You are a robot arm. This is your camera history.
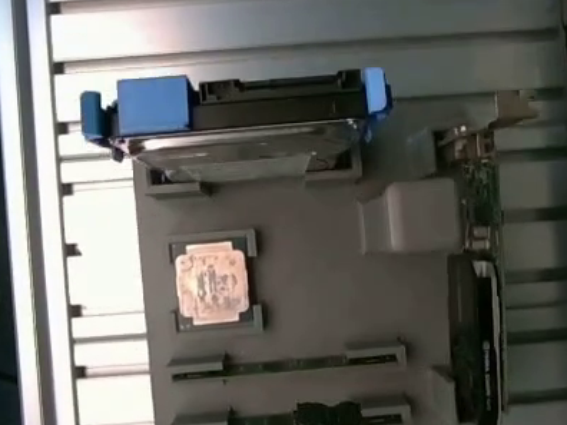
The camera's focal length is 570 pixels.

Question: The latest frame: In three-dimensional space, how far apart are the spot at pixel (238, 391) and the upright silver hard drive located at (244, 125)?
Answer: 20.2 centimeters.

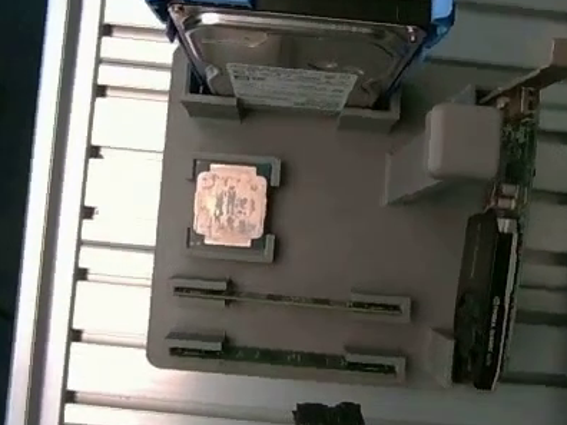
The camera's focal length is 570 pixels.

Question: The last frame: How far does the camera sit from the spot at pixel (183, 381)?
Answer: 35.8 centimeters.

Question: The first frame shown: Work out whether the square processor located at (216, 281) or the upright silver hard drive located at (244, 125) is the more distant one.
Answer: The square processor.

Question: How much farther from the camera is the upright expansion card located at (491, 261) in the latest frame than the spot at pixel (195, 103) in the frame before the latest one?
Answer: 6.9 centimeters.

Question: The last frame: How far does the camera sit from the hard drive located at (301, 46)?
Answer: 23.6 centimeters.

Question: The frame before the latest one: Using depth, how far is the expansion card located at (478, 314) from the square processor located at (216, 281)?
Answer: 15.3 centimeters.

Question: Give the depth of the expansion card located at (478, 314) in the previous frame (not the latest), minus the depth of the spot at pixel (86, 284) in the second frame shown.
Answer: -8.0 centimeters.

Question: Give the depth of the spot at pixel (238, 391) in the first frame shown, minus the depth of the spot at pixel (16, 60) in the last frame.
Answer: -84.0 centimeters.

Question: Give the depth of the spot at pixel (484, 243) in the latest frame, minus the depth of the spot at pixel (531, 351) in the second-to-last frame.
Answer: -6.7 centimeters.

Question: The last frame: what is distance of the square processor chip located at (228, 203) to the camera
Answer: 34.4 centimeters.

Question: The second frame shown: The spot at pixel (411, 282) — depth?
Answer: 35.4 centimeters.

